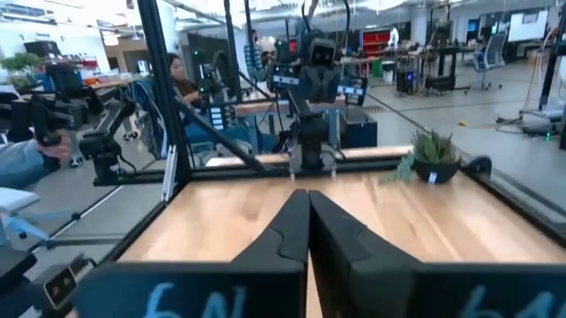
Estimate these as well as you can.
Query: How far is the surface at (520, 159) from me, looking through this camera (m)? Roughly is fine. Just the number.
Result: 2.82
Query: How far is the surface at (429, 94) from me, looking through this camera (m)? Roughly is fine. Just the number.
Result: 4.94
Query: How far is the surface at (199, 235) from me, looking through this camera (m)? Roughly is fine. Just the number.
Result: 0.54
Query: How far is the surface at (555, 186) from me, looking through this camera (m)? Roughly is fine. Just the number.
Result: 2.27
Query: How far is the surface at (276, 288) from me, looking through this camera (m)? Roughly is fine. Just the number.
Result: 0.03
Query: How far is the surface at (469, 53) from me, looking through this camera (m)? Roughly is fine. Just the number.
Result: 5.11
